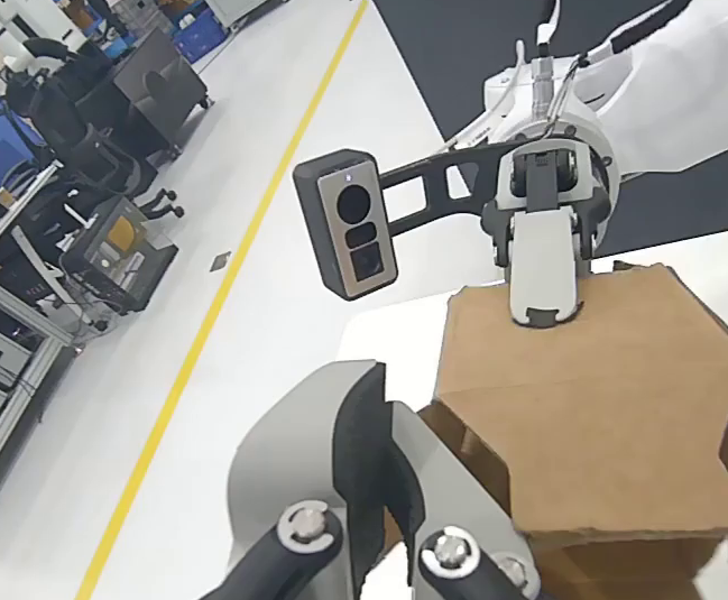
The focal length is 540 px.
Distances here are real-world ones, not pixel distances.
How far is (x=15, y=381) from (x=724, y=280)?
10.493 feet

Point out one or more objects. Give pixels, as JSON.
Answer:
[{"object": "carton", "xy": [590, 405]}]

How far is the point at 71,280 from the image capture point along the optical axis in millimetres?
3060

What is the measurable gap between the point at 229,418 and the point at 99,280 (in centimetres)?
140.8

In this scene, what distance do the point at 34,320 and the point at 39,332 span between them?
7.5 centimetres

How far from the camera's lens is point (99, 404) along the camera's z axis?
2615 mm

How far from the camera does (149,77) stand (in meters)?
4.368

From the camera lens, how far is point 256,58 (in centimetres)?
501.0

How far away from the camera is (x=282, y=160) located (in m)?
3.261

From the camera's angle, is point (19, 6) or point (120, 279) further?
point (19, 6)

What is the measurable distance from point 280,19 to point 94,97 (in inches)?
80.77

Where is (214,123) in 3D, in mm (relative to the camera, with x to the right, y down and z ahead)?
(-1155, -1344, 4501)

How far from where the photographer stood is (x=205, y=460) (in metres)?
1.895

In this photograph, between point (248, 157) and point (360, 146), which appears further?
point (248, 157)

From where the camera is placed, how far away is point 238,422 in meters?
1.935

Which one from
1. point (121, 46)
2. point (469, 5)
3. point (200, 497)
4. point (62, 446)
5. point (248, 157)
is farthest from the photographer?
point (121, 46)

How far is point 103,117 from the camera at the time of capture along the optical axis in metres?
4.196

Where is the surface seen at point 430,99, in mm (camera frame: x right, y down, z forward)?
(137, -407, 1193)
